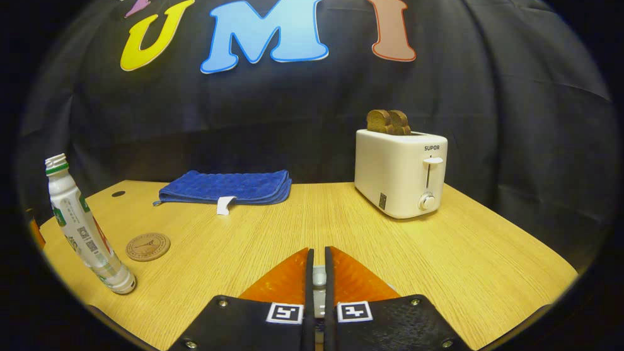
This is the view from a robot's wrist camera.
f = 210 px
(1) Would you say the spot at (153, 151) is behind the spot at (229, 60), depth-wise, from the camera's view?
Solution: Yes
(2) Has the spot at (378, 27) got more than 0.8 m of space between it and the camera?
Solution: No
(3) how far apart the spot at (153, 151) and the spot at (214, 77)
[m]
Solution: 0.407 m
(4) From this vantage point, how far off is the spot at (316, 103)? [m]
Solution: 0.551 m
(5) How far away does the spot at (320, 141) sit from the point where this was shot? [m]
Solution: 0.590 m
